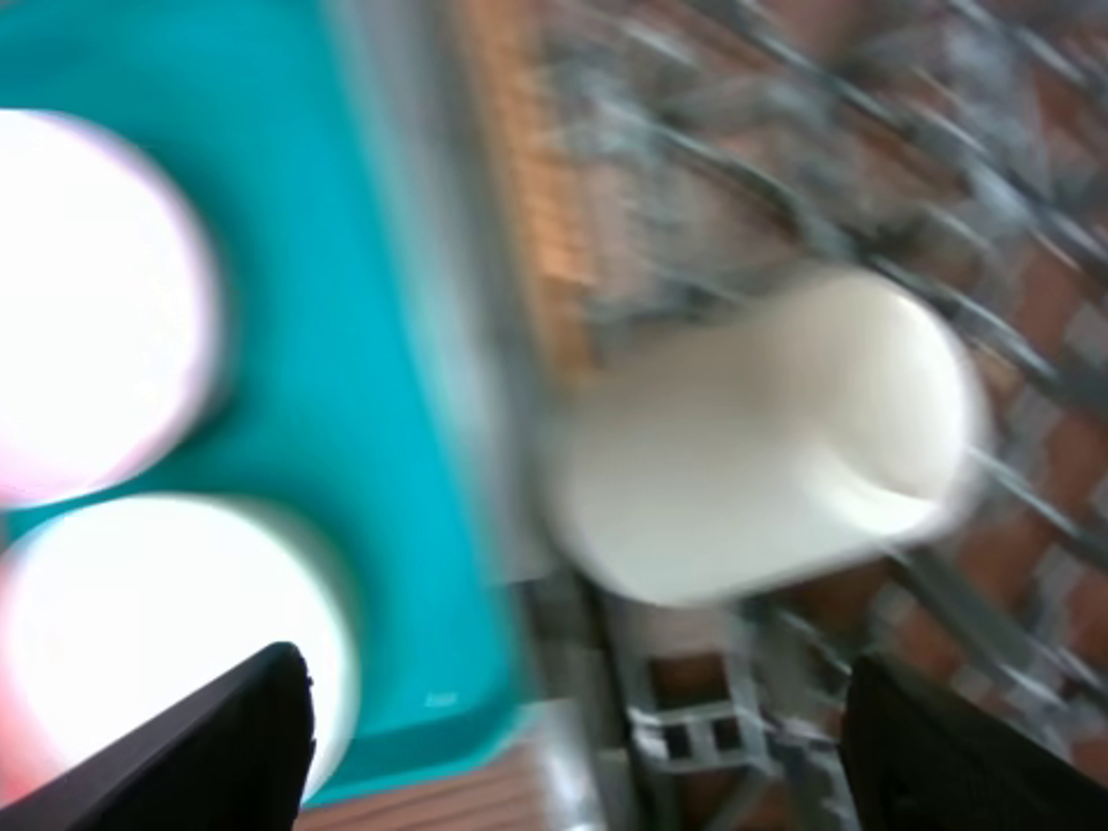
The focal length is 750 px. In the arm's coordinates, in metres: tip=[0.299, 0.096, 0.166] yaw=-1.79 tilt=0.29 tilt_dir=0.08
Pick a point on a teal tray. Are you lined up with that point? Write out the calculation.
Teal tray: pixel (208, 77)
Where the gripper would land: (604, 517)
Error right in the image: about -0.144 m
Error up in the image: about 0.124 m
Image right, in the arm's axes = (cos(yaw), sin(yaw)) = (cos(-1.79), sin(-1.79)) = (-0.217, -0.976)
Image up, in the arm's axes = (-sin(yaw), cos(yaw)) = (0.976, -0.217)
Move = error right * image right + error up * image up = -0.144 * (-0.217, -0.976) + 0.124 * (0.976, -0.217) = (0.152, 0.114) m
Goal = tip + move = (0.299, 0.096) + (0.152, 0.114) = (0.451, 0.210) m
Length of the move = sqrt(0.152^2 + 0.114^2) = 0.190 m
Lined up (within 0.02 m)? 0.190 >= 0.02, so no
